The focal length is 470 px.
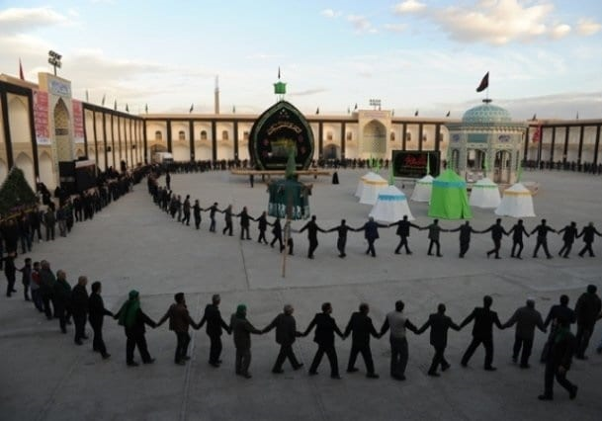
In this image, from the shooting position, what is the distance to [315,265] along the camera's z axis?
1280 cm

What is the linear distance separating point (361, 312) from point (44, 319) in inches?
243

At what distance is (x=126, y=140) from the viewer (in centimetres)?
4447

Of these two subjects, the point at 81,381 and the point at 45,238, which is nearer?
the point at 81,381

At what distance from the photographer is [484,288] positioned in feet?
35.9

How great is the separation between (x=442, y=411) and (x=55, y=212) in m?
15.2

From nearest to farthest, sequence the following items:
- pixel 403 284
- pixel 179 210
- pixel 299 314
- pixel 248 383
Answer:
pixel 248 383 → pixel 299 314 → pixel 403 284 → pixel 179 210

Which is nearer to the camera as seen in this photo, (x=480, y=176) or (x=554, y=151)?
(x=480, y=176)

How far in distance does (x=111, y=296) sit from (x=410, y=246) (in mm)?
9125

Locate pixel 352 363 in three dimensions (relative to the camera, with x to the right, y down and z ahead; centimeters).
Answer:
(75, 224, 689)

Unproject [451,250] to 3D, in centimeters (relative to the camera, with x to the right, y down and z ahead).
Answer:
(468, 125, 1464)

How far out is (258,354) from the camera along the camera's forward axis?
754cm

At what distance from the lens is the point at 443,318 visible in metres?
6.66

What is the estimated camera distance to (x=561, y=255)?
14.1 m

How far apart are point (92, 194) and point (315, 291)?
49.3ft

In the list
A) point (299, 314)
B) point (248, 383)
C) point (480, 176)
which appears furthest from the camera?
point (480, 176)

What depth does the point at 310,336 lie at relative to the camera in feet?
27.1

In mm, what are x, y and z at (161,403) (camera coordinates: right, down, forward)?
(-1807, 2506, 6090)

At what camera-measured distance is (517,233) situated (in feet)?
44.5

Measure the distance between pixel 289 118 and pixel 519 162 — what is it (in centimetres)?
1670

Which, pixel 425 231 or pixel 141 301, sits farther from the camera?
pixel 425 231

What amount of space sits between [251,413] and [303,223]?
1312cm

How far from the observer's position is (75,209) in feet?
63.6
